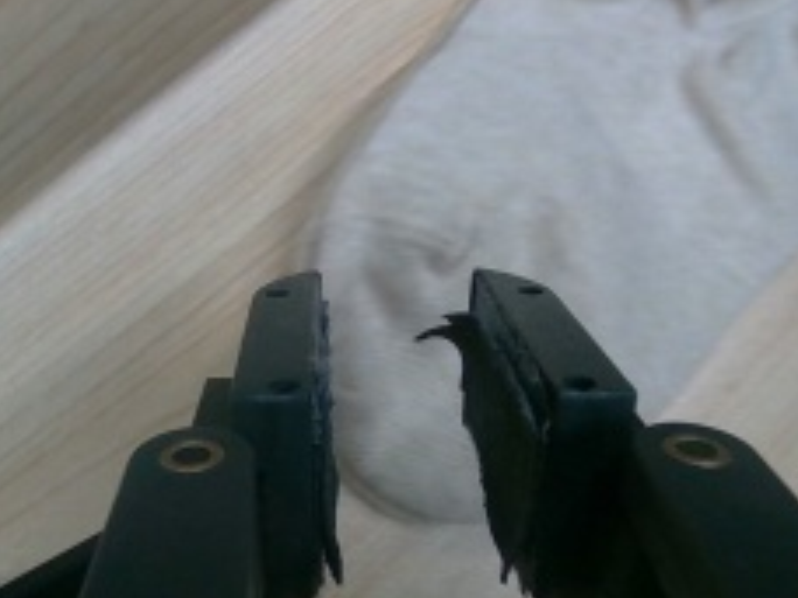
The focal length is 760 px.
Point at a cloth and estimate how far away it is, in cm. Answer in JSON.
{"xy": [617, 145], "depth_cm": 15.7}
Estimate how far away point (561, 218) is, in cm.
15.3
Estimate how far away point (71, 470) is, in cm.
13.0
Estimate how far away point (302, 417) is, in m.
0.08
